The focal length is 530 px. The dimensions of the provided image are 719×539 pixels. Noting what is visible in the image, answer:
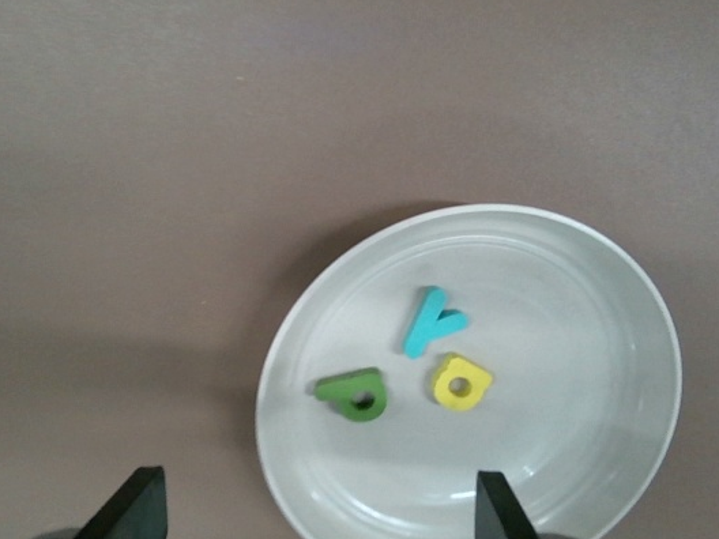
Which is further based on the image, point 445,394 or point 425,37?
point 445,394

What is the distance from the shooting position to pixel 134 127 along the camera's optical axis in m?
0.22

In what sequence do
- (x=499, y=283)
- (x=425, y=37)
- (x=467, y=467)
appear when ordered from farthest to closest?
(x=467, y=467) → (x=499, y=283) → (x=425, y=37)

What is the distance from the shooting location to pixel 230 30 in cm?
21.7

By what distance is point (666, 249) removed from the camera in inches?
10.06

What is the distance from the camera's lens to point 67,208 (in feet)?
0.74

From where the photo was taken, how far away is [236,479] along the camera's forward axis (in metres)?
0.26

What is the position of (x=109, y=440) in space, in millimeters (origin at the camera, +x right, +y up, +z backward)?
(-122, -83, -252)

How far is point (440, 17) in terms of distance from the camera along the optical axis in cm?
22.3

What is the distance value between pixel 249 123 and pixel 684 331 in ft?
0.77

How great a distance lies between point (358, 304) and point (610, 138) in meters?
0.14

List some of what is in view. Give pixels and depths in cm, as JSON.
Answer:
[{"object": "round cream-beige plate", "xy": [601, 494], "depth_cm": 26.6}]

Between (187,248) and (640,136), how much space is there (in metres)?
0.21

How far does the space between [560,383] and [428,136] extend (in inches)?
5.41

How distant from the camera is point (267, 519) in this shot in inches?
10.65

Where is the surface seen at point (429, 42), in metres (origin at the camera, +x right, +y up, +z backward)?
(0.029, 0.095, -0.225)

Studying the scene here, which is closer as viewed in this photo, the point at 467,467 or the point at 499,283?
the point at 499,283

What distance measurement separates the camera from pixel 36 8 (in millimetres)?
209
